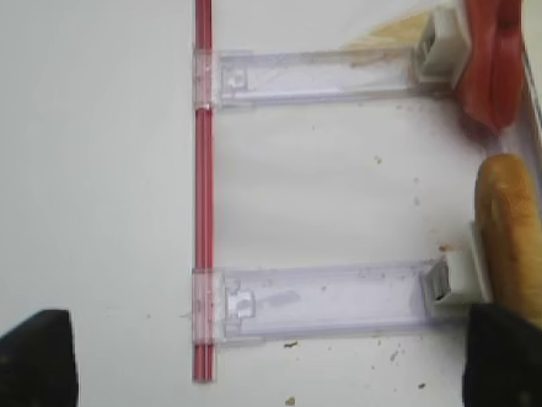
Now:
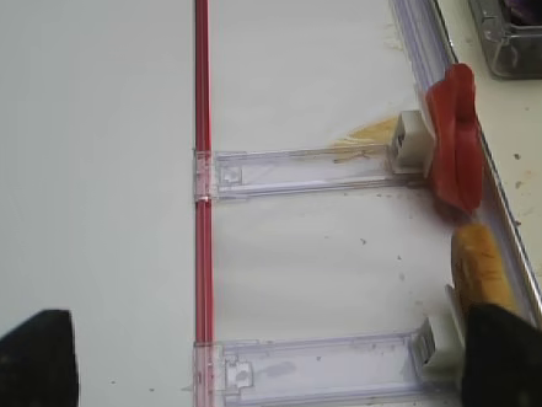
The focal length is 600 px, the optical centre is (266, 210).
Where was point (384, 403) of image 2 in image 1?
[390, 337]
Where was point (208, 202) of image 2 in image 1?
[209, 110]
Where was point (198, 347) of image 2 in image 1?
[197, 273]
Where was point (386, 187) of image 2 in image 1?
[407, 98]
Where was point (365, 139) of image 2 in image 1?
[387, 39]
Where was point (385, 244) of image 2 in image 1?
[402, 164]
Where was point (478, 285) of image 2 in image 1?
[508, 231]
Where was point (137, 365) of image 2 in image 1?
[132, 290]
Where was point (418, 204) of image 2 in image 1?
[442, 119]
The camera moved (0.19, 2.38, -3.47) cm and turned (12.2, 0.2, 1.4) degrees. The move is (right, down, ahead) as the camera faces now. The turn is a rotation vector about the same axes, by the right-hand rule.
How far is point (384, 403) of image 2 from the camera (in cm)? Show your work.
Match in image 1: (390, 337)
Lens distortion: small
Without the rotation = (390, 337) rotated by (-12.2, -0.2, -1.4) degrees = (402, 475)
Disparity in y = 475 - 403 = 72 px
Pixels from centre = 475 - 210 = 265 px
Depth = (focal length · move down - pixels from centre · move ahead) / disparity = (600 · 2.38 - 265 · (-3.47)) / 72 = (1428 - (-919.55)) / 72 = 2347.55 / 72 = 32.6 cm
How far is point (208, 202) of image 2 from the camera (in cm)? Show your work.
Match in image 1: (209, 110)
Lens distortion: small
Without the rotation = (209, 110) rotated by (-12.2, -0.2, -1.4) degrees = (207, 240)
Disparity in y = 240 - 202 = 38 px
Pixels from centre = 240 - 210 = 30 px
Depth = (focal length · move down - pixels from centre · move ahead) / disparity = (600 · 2.38 - 30 · (-3.47)) / 38 = (1428 - (-104.1)) / 38 = 1532.1 / 38 = 40.3 cm
